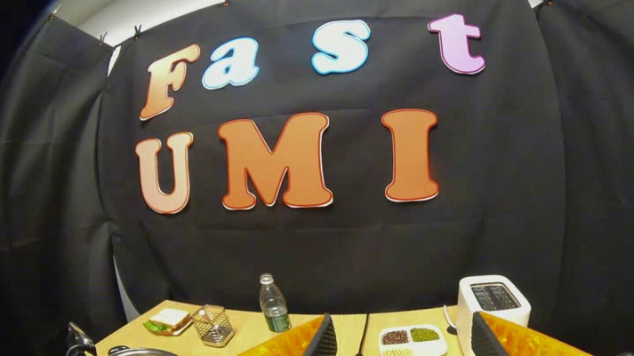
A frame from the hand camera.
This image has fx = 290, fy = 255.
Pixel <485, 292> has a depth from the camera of 44.7 centimeters.
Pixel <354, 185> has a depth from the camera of 83.4 centimeters.
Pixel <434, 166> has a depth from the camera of 79.0 centimeters.
